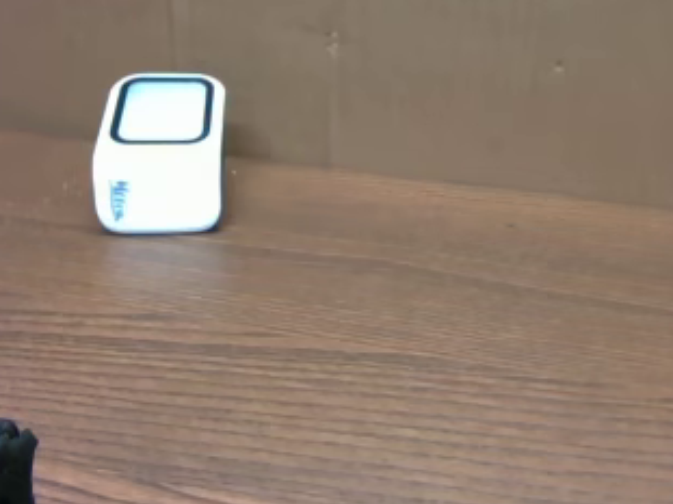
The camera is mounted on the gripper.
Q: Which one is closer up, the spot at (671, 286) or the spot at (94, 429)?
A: The spot at (94, 429)
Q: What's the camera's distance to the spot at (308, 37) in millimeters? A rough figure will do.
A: 604 millimetres
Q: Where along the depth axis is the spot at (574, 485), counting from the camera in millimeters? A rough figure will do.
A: 329 millimetres
